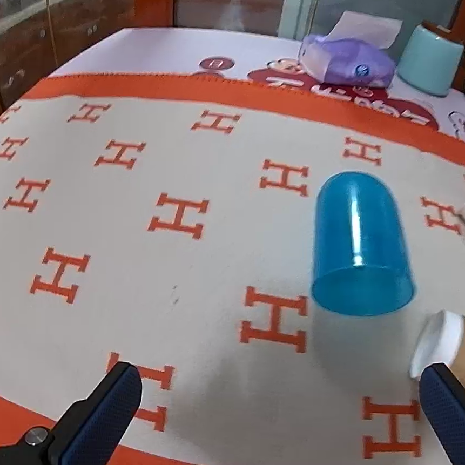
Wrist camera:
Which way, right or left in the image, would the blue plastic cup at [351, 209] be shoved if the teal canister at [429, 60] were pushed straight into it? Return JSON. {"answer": "left"}
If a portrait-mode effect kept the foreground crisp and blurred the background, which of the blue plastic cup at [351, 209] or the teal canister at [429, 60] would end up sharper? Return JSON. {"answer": "the blue plastic cup"}
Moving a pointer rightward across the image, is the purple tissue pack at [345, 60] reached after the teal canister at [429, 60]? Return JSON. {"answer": "no"}
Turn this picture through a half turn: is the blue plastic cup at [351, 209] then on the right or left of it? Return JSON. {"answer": "left"}
